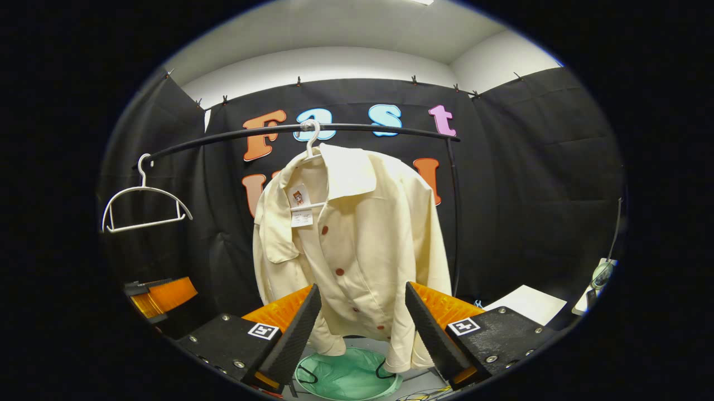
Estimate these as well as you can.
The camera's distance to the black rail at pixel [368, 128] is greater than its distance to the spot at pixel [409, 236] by 14.4 cm.
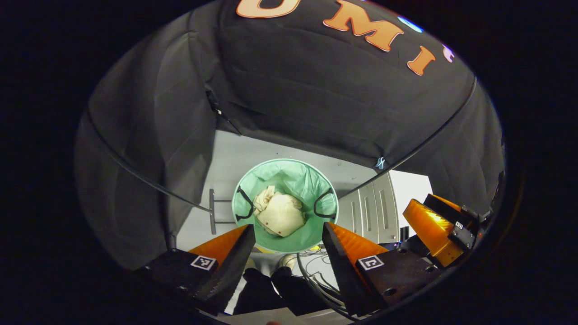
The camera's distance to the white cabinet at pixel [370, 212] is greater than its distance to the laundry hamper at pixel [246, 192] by 9.8 cm.
